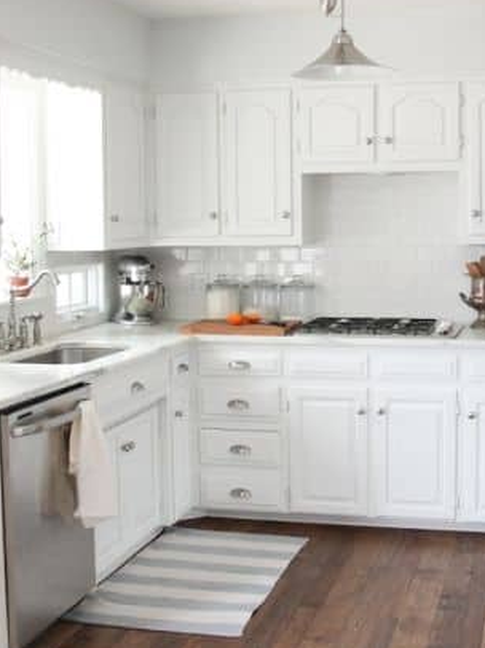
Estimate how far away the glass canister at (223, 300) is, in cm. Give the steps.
Endpoints: (222, 276), (222, 319)
Physical span: about 22.9 cm
Span in pixels = 319 - 276 = 43 px
Focal length: about 930 px
Depth = focal length * physical span / span in pixels = 930 * 22.9 / 43 = 495.3 cm
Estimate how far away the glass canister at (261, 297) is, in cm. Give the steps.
Endpoints: (265, 278), (265, 322)
Physical span: about 24.2 cm
Span in pixels = 322 - 278 = 44 px
Depth = focal length * physical span / span in pixels = 930 * 24.2 / 44 = 511.5 cm
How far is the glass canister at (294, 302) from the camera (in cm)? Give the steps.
Endpoints: (296, 277), (296, 322)
Physical span: about 24.7 cm
Span in pixels = 322 - 277 = 45 px
Depth = focal length * physical span / span in pixels = 930 * 24.7 / 45 = 510.5 cm
